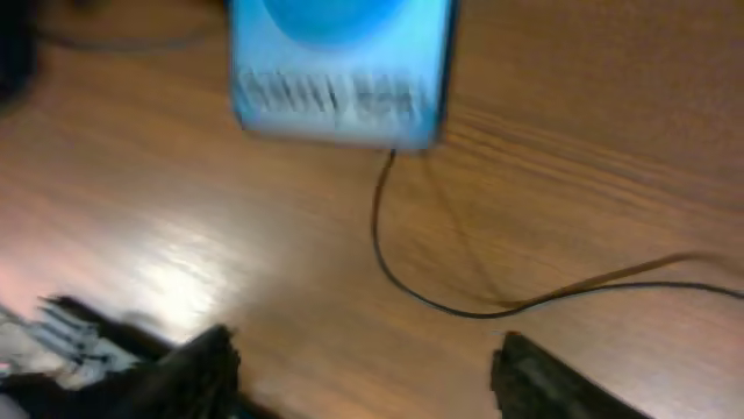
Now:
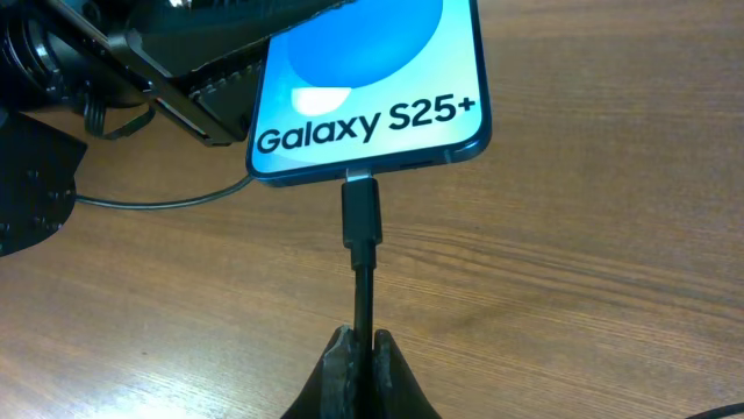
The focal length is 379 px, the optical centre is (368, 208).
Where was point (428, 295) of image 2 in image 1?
[433, 174]
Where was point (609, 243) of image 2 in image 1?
[634, 138]
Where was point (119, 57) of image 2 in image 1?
moved
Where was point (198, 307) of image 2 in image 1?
[206, 167]
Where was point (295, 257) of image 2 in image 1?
hidden
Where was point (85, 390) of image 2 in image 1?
[114, 233]
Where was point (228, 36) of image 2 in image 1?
moved
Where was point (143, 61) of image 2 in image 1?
moved
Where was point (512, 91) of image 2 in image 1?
out of view
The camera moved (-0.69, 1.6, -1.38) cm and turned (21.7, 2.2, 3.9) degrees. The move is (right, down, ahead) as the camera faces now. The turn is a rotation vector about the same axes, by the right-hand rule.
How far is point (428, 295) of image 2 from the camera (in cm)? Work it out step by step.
Same point in image 1: (433, 174)
Lens distortion: small
Without the rotation = (433, 174) rotated by (-21.7, -2.2, -3.9) degrees = (423, 316)
Disparity in y = 316 − 295 = 21 px
Pixels from centre = 316 − 208 = 108 px
Depth = (focal length × move down − pixels from centre × move ahead) / disparity = (379 × 1.6 − 108 × (-1.38)) / 21 = (606.4 − (-149.04)) / 21 = 755.44 / 21 = 36.0 cm
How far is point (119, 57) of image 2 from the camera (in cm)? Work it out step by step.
Same point in image 1: it moved, so can't triangulate
Depth ≈ 14.2 cm
